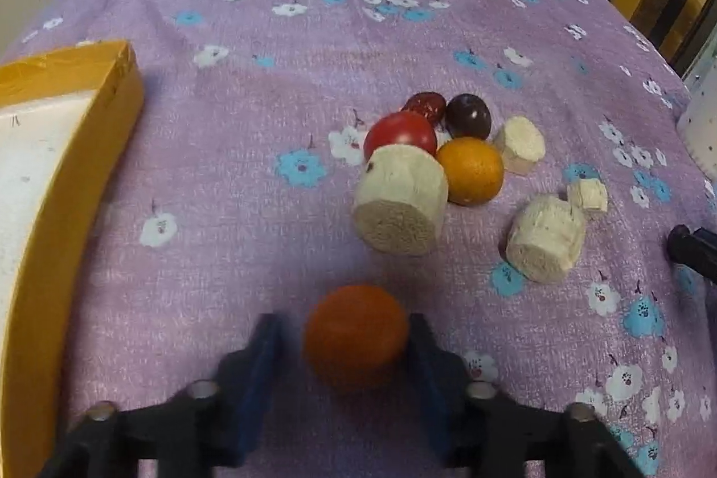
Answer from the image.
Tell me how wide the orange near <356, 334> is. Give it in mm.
30 mm or so.
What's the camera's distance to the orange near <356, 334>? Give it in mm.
Close to 98 mm.
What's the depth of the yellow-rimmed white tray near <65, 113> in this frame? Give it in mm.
168 mm.
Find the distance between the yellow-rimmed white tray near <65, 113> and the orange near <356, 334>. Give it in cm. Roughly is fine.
Roughly 22 cm in a straight line.
